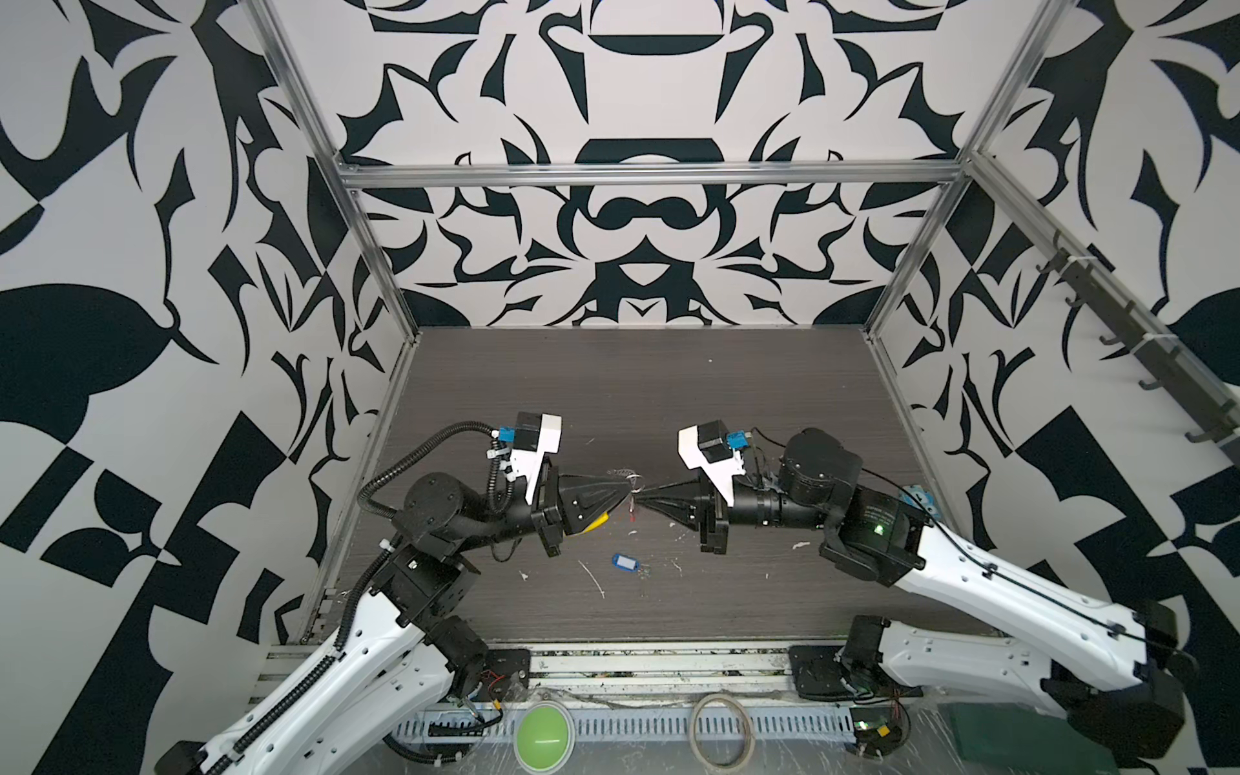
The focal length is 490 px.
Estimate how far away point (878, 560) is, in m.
0.470
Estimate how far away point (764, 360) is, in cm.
120.8
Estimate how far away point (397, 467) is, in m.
0.409
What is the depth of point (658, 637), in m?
0.794
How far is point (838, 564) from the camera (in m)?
0.489
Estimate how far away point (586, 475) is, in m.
0.538
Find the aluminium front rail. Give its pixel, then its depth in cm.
(603, 673), 76.2 cm
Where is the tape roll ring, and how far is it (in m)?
(751, 735), 0.688 m
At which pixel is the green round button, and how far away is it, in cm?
(544, 737), 68.9 cm
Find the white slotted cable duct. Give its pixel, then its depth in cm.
(761, 721), 72.1 cm
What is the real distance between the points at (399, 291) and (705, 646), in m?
1.006
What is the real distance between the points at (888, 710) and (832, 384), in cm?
62.7
